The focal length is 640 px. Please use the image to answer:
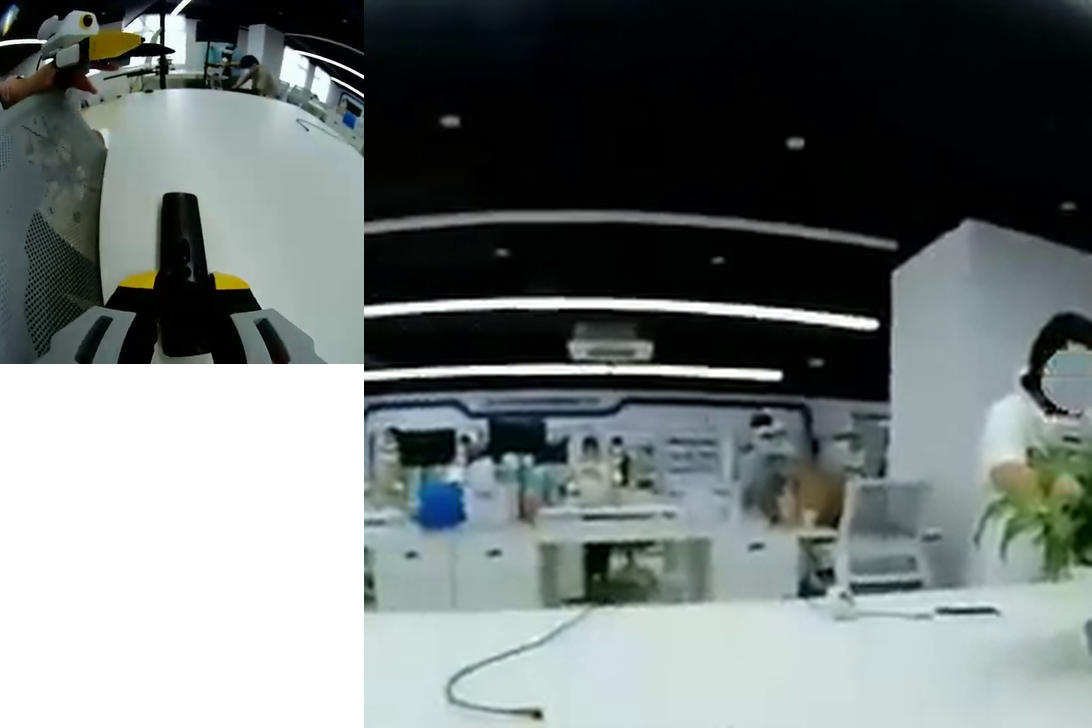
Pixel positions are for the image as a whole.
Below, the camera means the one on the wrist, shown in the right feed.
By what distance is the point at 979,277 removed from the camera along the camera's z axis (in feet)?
10.714

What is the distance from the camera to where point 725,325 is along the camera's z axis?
5.099 metres

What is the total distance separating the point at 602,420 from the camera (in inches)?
199.43

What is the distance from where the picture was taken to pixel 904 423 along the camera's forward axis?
146.55 inches

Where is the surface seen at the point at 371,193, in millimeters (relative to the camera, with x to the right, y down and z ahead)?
(-2059, -1103, 3178)

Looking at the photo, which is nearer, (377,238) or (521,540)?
(521,540)

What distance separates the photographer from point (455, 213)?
361.3 cm

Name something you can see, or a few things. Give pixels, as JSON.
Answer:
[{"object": "loose cable", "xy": [530, 714]}]

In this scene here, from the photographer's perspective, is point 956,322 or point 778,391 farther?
point 778,391

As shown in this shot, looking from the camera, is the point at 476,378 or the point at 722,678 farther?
the point at 476,378

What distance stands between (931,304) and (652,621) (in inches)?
120.50

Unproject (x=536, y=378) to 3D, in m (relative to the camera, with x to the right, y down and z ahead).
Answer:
(-1.605, 0.063, 5.176)

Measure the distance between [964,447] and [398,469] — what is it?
14.308 ft

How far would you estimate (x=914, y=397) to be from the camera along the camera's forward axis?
145.37 inches

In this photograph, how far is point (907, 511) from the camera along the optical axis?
113.43 inches

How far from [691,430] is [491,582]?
2713mm

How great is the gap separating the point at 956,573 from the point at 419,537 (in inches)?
99.50

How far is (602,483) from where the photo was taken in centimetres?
480.7
